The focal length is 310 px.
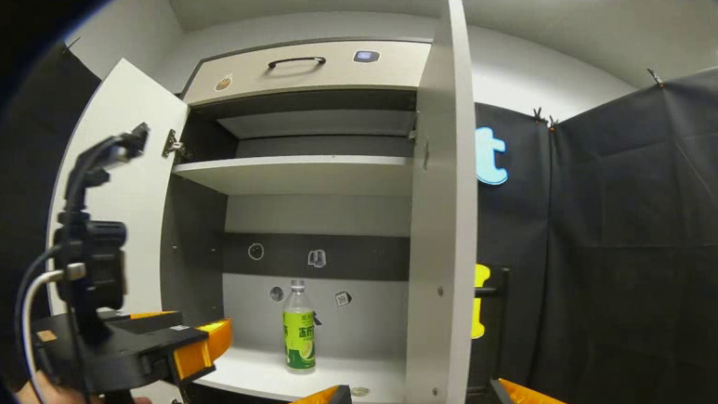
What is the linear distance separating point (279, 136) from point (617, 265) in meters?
1.07

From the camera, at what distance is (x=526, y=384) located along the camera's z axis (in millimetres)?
850

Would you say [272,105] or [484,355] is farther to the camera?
[484,355]

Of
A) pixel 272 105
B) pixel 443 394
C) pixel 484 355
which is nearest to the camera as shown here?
pixel 443 394

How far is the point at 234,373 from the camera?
45.2 cm

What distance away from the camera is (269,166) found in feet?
1.67

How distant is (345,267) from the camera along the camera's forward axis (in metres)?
0.71

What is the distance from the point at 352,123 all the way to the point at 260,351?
0.64m

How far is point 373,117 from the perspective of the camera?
0.63m

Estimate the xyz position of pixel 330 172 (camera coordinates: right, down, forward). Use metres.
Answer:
(-0.053, -0.062, 0.543)

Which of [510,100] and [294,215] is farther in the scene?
[510,100]

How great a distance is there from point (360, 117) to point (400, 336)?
59.7 centimetres

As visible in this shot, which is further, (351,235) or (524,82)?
(524,82)

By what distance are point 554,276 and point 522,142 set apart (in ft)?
2.13

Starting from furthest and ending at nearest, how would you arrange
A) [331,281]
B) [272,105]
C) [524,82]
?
1. [524,82]
2. [331,281]
3. [272,105]

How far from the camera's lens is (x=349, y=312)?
0.68m

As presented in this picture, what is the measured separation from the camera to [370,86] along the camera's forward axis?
1.616ft

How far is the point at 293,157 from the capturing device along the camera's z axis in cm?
48.8

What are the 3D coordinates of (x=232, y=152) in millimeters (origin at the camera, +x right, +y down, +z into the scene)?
(-340, -160, 747)

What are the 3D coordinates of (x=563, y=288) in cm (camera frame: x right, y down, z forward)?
(74.1, 33.5, 85.7)

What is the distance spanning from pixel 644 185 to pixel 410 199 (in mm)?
723

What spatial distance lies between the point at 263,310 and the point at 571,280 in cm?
101.2

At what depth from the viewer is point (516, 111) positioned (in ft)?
3.87
